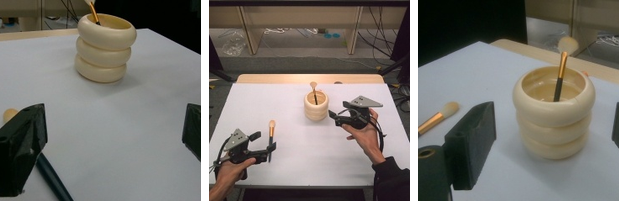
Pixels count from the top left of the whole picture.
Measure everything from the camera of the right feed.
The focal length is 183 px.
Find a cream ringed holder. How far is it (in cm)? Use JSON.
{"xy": [553, 121], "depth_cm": 20.0}
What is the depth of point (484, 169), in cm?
24.9
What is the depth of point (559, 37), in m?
2.296
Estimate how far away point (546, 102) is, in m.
0.196
